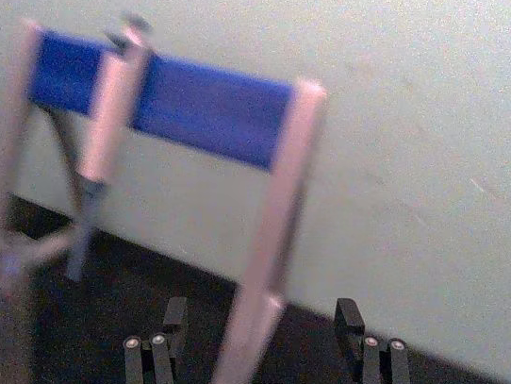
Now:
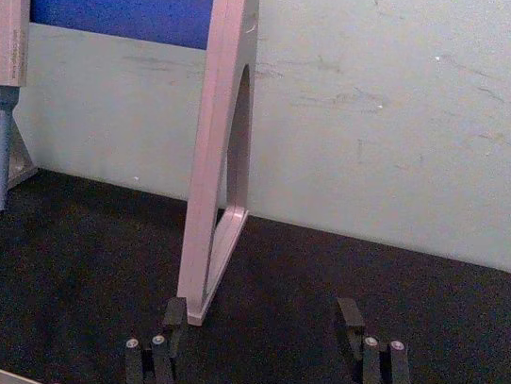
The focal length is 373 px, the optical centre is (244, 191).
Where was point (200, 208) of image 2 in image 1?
[249, 304]
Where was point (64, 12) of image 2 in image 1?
[158, 127]
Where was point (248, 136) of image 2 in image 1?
[296, 235]
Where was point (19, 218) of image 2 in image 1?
[81, 280]
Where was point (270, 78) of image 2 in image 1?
[320, 183]
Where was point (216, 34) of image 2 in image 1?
[281, 161]
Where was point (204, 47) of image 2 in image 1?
[269, 169]
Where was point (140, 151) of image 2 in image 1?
[193, 229]
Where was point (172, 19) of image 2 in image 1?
[245, 143]
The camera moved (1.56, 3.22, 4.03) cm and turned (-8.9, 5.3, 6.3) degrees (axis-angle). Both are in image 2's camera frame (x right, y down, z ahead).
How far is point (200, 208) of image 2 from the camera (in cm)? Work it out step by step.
In image 1: (249, 304)
Lens distortion: small
With the camera's turn undone = (249, 304) rotated by (8.9, -5.3, -6.3) degrees = (224, 244)
Parallax in y = 244 - 208 = 36 px
Pixels from centre = 244 - 191 = 53 px
Depth = (focal length * move down - pixels from centre * move ahead) / parallax = (373 * 3.22 - 53 * 4.03) / 36 = (1201.06 - 213.59) / 36 = 987.47 / 36 = 27.4 cm
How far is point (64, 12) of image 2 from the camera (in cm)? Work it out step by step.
In image 1: (158, 127)
Lens distortion: small
With the camera's turn undone = (158, 127) rotated by (8.9, -5.3, -6.3) degrees = (106, 75)
Parallax in y = 75 - 12 = 63 px
Pixels from centre = 75 - 191 = -116 px
Depth = (focal length * move down - pixels from centre * move ahead) / parallax = (373 * 3.22 - (-116) * 4.03) / 63 = (1201.06 - (-467.48)) / 63 = 1668.54 / 63 = 26.5 cm
